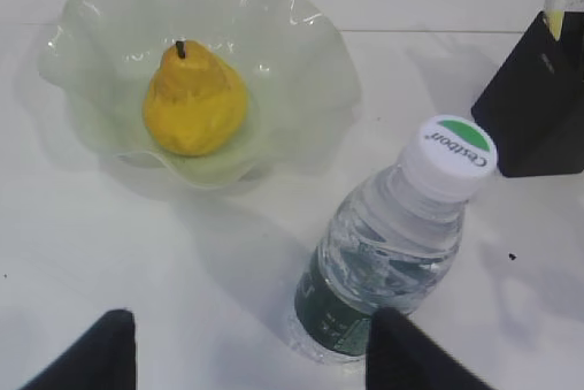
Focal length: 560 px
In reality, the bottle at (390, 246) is 5.6 cm wide.
